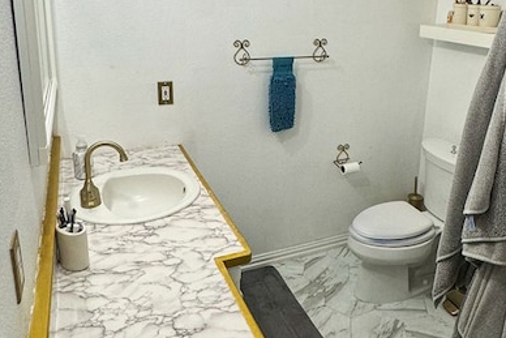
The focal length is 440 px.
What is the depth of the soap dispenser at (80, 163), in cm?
178.1
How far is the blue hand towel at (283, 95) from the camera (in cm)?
232.6
